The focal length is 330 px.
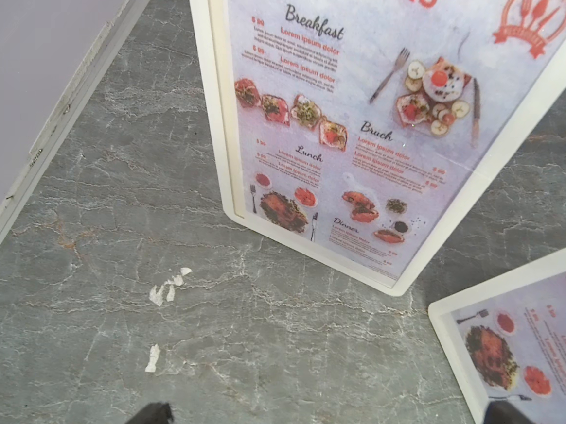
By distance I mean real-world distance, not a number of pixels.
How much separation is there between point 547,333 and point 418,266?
83mm

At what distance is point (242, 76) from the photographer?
188 millimetres

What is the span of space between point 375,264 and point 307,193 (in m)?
0.08

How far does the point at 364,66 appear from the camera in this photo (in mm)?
150

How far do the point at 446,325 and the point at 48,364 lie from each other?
1.043 ft

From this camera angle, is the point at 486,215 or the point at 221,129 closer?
the point at 221,129

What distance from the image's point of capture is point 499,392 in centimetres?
20.5

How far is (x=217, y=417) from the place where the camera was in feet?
0.81

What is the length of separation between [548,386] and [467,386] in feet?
0.23

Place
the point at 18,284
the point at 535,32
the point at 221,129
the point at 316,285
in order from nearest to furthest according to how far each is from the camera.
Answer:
the point at 535,32 < the point at 221,129 < the point at 316,285 < the point at 18,284

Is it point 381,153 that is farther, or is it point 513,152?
point 381,153

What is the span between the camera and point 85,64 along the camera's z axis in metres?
0.39

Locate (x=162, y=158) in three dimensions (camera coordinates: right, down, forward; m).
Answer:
(-0.113, -0.046, 0.333)

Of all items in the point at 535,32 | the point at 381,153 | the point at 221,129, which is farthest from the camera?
the point at 221,129

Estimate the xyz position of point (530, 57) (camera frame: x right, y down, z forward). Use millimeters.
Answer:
(91, -53, 115)

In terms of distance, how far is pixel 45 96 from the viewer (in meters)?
0.39

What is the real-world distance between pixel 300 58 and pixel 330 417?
23.0 cm

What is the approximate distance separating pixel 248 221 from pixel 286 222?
0.04 m

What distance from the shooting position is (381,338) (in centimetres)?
25.4

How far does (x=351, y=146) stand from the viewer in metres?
0.18

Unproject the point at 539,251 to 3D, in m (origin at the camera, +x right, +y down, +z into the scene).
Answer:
(0.229, 0.033, 0.268)

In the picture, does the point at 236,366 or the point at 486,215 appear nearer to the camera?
the point at 236,366

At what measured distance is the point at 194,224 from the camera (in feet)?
1.00
